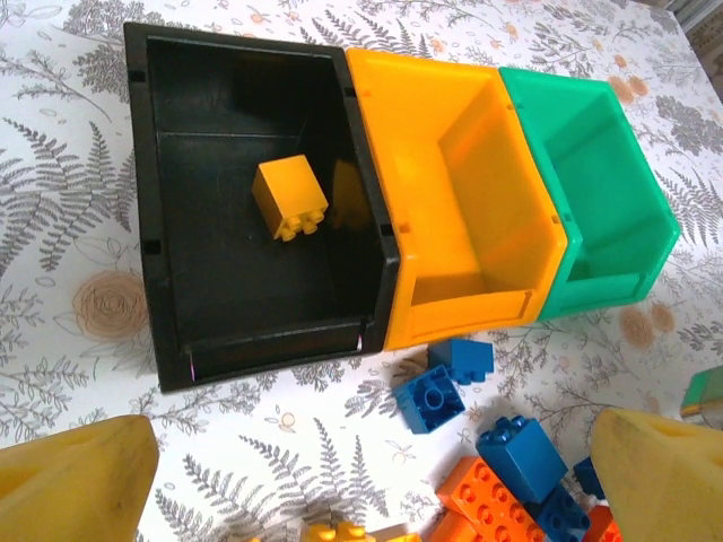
Q1. Does the hand show up to the left of the blue brick at (517, 451) in the frame? Answer yes or no.
A1. Yes

Q2. Say whether the orange-yellow plastic bin at (476, 220) appears up or down from the blue brick at (517, 451) in the image.
A2. Up

Q3. Does the orange-yellow plastic bin at (476, 220) need moving right or left to be centred horizontally in the frame?
A3. Left

Q4. Is the black rectangular plastic bin at (244, 302) past the 100mm mark from the gripper's fingertips when measured in a straight line? Answer yes or no.
A4. Yes

